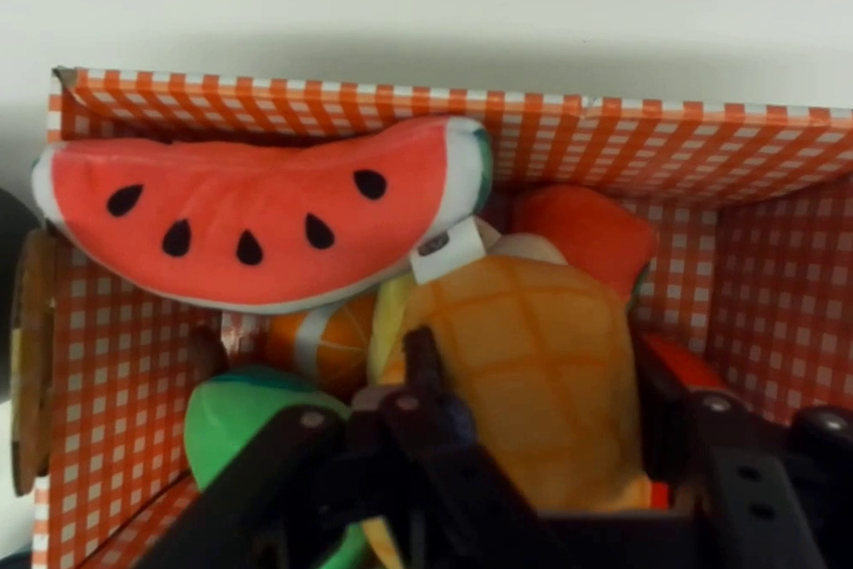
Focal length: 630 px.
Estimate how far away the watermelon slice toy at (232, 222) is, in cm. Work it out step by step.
Actual size ≈ 12.3 cm
Endpoints: (66, 234), (479, 206)
Size in the image = √((479 - 66)² + (234 - 206)²) = 414 px
Distance = focal length · actual size / size in the image = 630 · 12.3 / 414 = 18.7 cm
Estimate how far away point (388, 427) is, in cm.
11.8
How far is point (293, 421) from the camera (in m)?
0.116
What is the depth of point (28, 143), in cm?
29.7
